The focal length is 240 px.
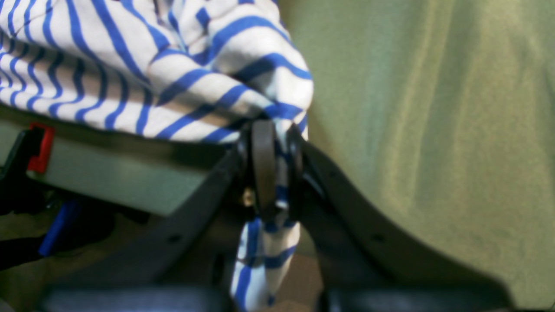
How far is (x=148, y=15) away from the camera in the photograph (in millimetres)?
131

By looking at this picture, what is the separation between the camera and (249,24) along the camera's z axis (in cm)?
11.4

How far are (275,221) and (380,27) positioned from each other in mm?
122

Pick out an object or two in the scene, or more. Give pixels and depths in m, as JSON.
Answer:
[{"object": "red clamp", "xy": [39, 147], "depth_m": 0.161}]

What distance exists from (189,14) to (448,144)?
0.516 ft

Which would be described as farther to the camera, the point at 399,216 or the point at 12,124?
the point at 12,124

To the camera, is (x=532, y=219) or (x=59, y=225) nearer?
(x=532, y=219)

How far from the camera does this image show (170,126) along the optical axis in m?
0.13

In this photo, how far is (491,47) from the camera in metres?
0.13

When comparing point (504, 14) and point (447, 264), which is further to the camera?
point (504, 14)

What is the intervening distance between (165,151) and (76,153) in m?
0.07

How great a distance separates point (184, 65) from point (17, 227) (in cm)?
151.6

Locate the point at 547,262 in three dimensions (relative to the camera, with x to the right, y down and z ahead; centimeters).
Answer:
(14.7, 5.8, 12.6)

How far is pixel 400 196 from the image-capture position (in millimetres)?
136

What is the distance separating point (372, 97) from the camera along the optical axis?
0.451ft

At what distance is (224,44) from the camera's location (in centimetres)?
11.6

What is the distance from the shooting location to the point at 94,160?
0.16 meters

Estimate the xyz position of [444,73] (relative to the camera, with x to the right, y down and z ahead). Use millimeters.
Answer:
(93, -46, 132)
